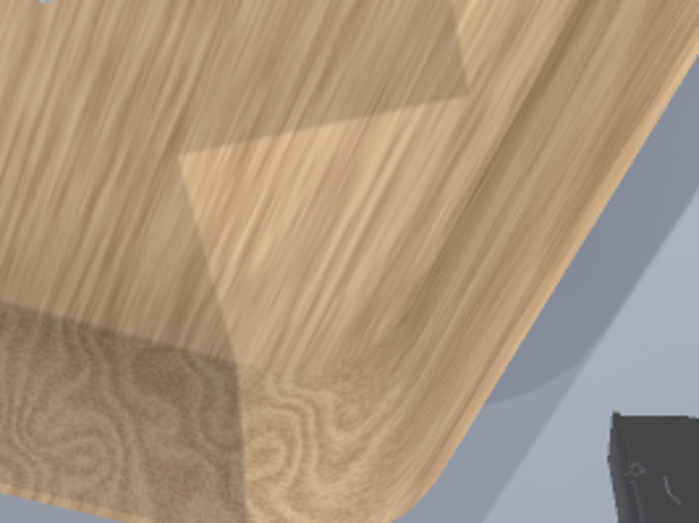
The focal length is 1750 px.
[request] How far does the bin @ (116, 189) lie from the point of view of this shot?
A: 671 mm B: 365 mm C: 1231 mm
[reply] B
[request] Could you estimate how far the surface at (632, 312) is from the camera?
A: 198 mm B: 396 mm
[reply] B
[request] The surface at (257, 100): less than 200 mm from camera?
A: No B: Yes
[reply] A
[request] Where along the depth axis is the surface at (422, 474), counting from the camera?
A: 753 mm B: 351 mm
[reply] B
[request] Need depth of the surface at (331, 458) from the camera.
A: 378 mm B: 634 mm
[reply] A
